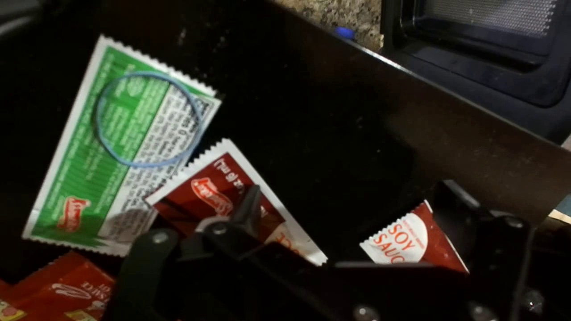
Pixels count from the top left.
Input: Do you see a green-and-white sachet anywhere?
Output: yes
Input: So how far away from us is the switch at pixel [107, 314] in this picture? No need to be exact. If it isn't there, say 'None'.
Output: None
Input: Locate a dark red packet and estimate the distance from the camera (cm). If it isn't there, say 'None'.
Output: [194, 196], 15 cm
